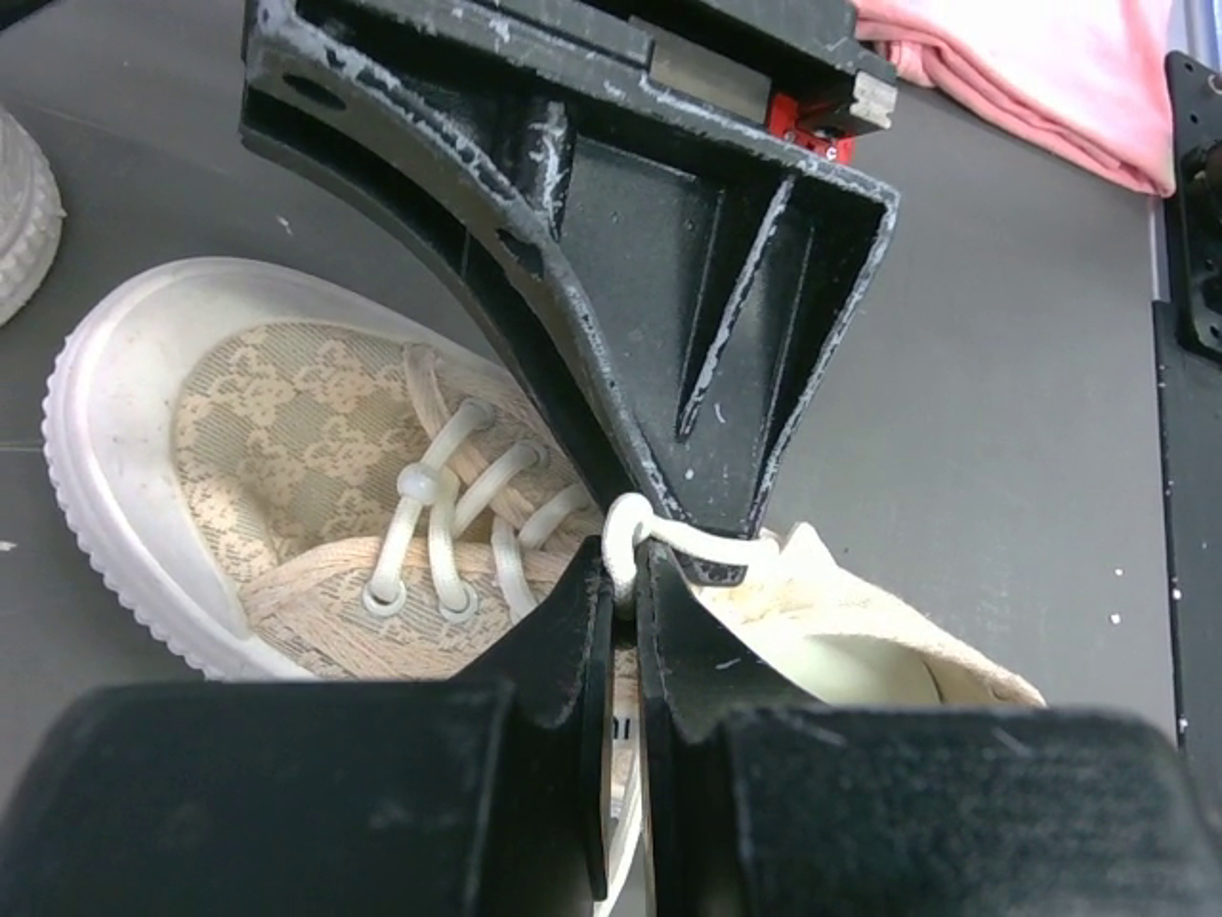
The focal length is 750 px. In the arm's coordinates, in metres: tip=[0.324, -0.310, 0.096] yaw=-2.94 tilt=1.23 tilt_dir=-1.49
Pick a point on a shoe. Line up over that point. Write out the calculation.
Shoe: at (31, 214)
Spot straight below the gripper: (625, 555)
Gap right in the picture: about -0.139 m
Gap up in the picture: about 0.086 m
Picture right, in the arm's axes = (cos(yaw), sin(yaw)) = (cos(-2.94), sin(-2.94)) = (-0.980, -0.200)
Picture up, in the arm's axes = (-sin(yaw), cos(yaw)) = (0.200, -0.980)
Move = gap right * picture right + gap up * picture up = -0.139 * (-0.980, -0.200) + 0.086 * (0.200, -0.980) = (0.153, -0.056) m
Target = tip + move = (0.324, -0.310) + (0.153, -0.056) = (0.477, -0.366) m
Distance to move = sqrt(0.153^2 + (-0.056)^2) = 0.163 m
Lined up before moving (within 0.02 m)? 0.163 >= 0.02, so no
